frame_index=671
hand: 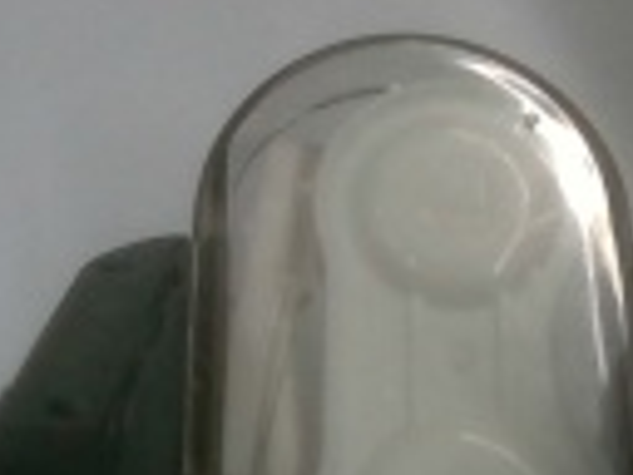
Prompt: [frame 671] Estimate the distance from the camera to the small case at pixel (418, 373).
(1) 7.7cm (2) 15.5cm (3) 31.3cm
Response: 1

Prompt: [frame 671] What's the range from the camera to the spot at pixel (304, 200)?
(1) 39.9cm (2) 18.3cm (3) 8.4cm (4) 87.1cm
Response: 3

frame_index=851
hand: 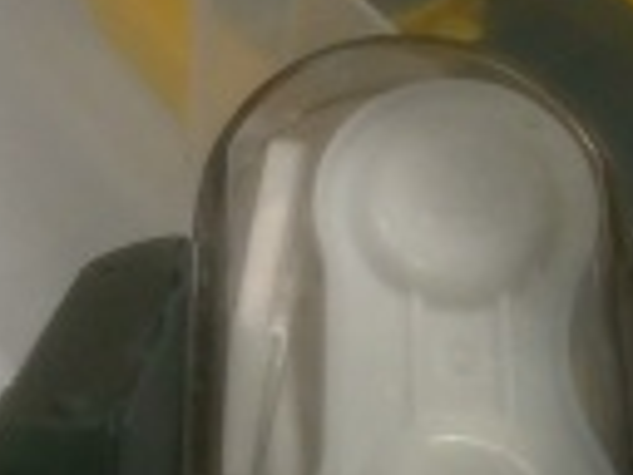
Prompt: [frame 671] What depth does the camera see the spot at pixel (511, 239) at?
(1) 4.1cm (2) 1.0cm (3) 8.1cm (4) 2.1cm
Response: 3

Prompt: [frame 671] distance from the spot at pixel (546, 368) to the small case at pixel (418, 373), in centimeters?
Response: 0.9cm

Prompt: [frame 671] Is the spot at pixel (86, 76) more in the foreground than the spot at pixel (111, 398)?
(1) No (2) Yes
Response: 1

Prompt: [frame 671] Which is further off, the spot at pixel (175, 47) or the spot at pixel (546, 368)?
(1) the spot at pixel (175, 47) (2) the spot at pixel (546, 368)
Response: 1

